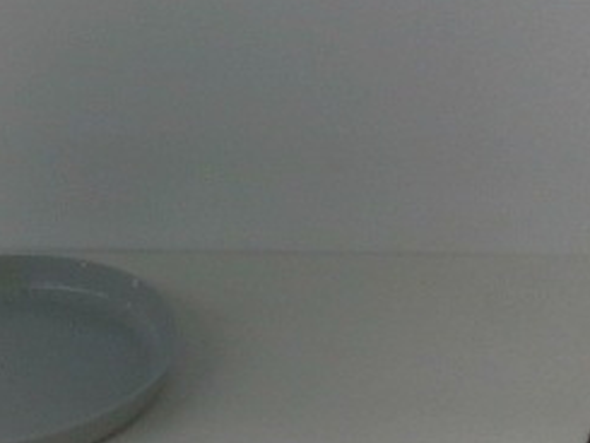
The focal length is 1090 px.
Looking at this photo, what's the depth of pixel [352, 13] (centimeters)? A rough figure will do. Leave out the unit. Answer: 61
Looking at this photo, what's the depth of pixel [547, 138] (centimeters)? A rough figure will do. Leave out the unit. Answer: 64
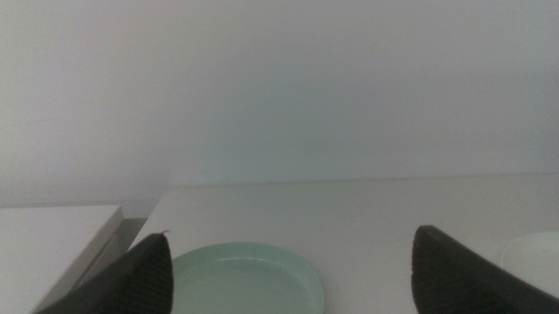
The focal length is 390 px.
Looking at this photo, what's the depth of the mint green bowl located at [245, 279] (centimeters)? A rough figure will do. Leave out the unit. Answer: 42
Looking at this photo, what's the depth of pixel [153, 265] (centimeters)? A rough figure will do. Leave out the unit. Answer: 10
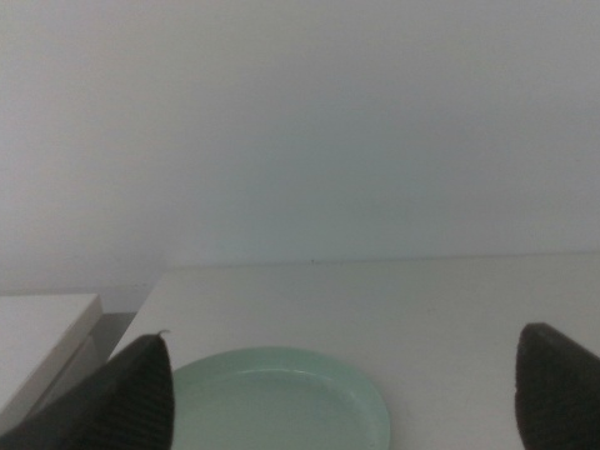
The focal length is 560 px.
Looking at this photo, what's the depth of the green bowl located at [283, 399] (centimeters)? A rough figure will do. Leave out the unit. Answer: 42
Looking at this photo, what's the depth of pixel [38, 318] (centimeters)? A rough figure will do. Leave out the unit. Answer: 57
